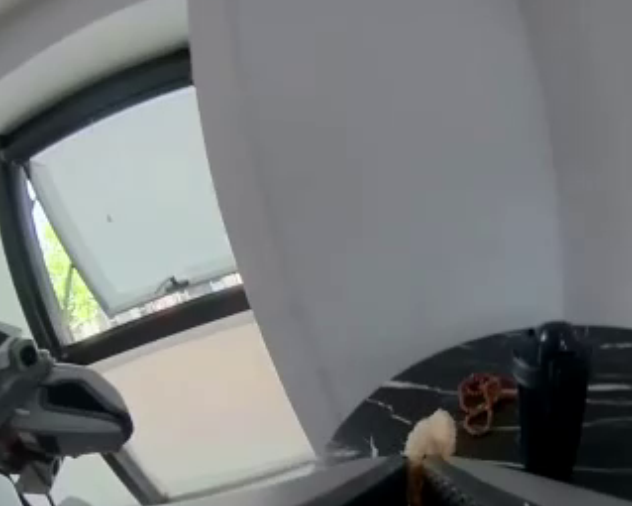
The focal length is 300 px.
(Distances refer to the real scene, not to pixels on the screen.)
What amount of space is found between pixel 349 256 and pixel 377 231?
10.9cm

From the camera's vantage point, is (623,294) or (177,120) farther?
(177,120)

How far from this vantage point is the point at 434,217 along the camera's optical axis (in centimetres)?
85.7

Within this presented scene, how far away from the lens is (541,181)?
84.8 centimetres

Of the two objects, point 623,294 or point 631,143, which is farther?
point 623,294

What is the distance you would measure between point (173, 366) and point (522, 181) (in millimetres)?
1484

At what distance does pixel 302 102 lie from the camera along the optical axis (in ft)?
2.761

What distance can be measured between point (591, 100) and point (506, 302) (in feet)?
2.288

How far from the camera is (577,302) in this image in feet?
2.545

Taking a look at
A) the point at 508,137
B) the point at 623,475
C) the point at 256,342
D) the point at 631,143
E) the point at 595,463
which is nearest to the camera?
the point at 623,475

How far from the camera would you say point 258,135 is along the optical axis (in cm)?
84.8

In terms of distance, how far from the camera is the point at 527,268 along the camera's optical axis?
86.7 centimetres

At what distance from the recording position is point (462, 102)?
2.746 ft

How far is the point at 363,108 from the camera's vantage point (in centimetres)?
84.0

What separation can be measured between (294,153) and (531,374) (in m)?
0.787

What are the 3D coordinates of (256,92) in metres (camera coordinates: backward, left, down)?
(-0.840, 0.179, -0.442)

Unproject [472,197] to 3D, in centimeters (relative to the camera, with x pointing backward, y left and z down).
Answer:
(-85.5, -47.4, -19.0)
